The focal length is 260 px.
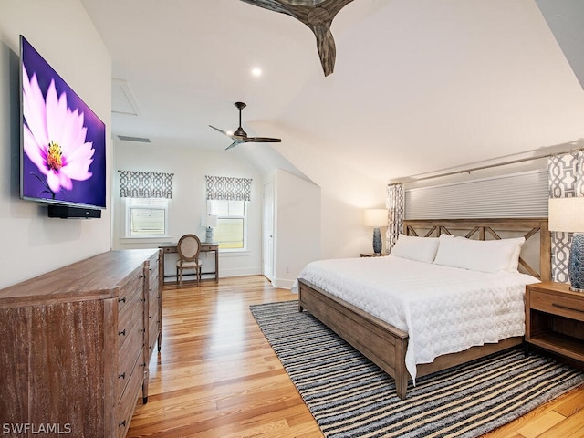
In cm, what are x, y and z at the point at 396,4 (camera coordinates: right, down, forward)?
(73, -150, 182)

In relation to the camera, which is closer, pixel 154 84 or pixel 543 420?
pixel 543 420

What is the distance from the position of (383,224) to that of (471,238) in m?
1.38

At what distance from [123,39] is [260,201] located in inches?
161

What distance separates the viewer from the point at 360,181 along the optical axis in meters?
5.00

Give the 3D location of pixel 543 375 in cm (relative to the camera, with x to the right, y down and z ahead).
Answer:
(202, 125, 209)

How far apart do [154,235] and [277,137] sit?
10.6ft

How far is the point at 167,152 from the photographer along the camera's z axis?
5363 mm

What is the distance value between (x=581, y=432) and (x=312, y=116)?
3.65m

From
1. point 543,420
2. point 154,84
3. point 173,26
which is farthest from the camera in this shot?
point 154,84

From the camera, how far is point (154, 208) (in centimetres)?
534

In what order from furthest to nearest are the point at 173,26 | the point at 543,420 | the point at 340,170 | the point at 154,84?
the point at 340,170 > the point at 154,84 > the point at 173,26 > the point at 543,420

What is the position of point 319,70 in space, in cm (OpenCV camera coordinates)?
(28, -149, 263)

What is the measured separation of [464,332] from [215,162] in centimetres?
516

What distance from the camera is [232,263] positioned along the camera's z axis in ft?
19.0

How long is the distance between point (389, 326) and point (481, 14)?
7.36 feet

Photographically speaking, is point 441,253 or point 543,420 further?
point 441,253

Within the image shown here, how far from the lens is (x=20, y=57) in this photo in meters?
1.10

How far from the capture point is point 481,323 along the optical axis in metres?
2.14

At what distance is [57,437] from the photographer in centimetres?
97

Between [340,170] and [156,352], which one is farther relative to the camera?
[340,170]

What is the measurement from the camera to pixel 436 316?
77.1 inches

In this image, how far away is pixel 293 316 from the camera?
136 inches
